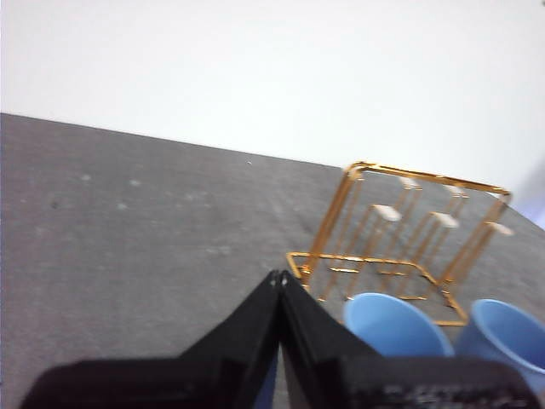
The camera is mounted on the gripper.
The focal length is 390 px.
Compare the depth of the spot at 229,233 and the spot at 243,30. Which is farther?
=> the spot at 243,30
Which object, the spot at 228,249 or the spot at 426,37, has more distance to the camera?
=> the spot at 426,37
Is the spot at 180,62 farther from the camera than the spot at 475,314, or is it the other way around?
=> the spot at 180,62
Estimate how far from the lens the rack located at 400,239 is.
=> 27.0 in
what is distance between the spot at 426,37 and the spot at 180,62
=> 19.7 in
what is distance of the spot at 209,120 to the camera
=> 30.4 in
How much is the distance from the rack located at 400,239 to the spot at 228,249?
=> 13.1 in
